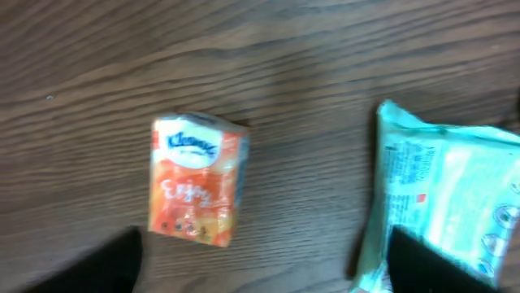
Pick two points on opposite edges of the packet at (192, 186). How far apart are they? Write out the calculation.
Actual size: about 7.7 cm
Endpoints: (184, 238), (204, 114)
Size in the image = sqrt((204 - 184)^2 + (238 - 114)^2) = 126 px
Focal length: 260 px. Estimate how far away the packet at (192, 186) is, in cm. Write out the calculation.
Distance = focal length * actual size / size in the image = 260 * 7.7 / 126 = 15.9 cm
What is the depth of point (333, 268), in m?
0.19
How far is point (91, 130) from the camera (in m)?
0.18
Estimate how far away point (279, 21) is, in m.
0.15
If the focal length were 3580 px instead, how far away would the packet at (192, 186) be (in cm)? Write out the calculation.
Distance = focal length * actual size / size in the image = 3580 * 7.7 / 126 = 218.8 cm
